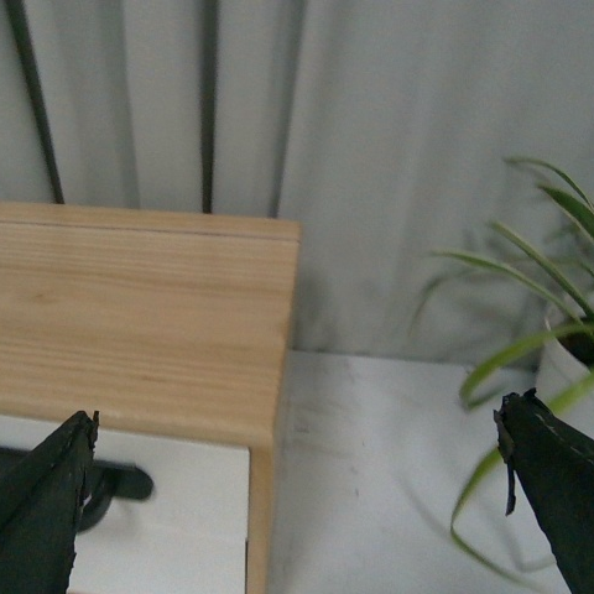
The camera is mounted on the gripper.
fingertip distance (the drawer located at (177, 541)): 23.6 centimetres
